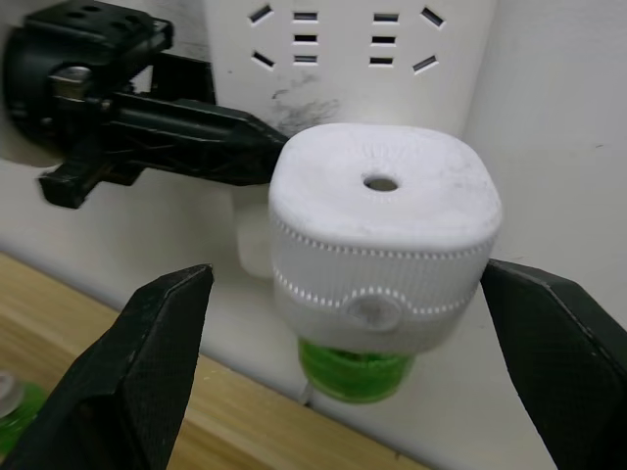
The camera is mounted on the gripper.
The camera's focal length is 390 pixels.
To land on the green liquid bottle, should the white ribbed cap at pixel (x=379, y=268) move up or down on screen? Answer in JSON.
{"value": "down"}

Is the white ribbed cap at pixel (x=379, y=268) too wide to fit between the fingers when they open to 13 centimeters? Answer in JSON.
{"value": false}

